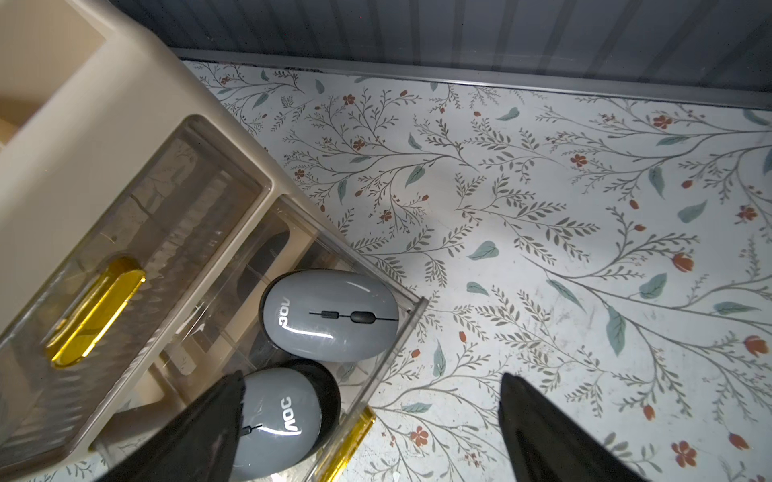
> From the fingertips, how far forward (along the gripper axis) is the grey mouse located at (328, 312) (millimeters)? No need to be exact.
About 79 mm along the axis.
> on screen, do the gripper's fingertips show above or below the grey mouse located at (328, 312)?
In the picture, the gripper's fingertips are below the grey mouse located at (328, 312).
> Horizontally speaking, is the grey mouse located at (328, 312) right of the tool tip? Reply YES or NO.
NO.
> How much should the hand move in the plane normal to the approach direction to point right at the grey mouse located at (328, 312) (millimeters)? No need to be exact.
Move the gripper 32 mm to the left and 36 mm down.
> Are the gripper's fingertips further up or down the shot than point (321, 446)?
The gripper's fingertips are further up in the shot.
